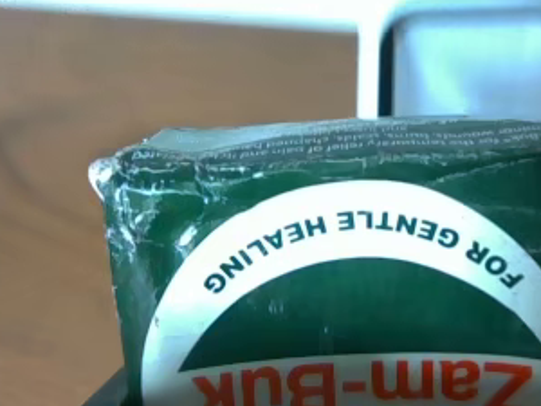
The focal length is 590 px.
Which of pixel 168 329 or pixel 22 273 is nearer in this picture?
pixel 168 329

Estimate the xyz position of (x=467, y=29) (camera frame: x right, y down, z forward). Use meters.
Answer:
(0.079, -0.069, 0.223)

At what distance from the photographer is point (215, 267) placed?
2.75 inches

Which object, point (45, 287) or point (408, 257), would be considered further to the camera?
point (45, 287)

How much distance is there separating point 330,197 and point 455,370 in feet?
0.083

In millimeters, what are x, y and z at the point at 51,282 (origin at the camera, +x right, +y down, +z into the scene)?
(-114, 41, 326)

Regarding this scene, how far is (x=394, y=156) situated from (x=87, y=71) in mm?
340

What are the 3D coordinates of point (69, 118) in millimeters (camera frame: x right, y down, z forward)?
(-118, -51, 363)

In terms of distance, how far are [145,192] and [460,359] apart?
4.2 centimetres

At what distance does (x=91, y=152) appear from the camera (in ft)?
1.144

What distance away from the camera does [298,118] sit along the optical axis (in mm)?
318

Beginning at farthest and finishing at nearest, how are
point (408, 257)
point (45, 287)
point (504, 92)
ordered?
point (45, 287), point (504, 92), point (408, 257)

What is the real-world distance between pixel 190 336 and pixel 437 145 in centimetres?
3.7

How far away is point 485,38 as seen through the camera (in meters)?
0.221

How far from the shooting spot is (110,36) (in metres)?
0.377

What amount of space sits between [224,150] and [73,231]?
0.922ft

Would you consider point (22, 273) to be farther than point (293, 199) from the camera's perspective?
Yes

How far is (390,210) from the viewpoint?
0.065 meters

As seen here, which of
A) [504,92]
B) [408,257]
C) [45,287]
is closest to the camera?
[408,257]

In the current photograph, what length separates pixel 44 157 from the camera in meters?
0.358

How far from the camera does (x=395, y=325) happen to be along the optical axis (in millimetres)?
67

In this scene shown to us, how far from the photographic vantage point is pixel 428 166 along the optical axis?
2.52 inches

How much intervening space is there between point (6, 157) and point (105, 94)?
0.069 metres
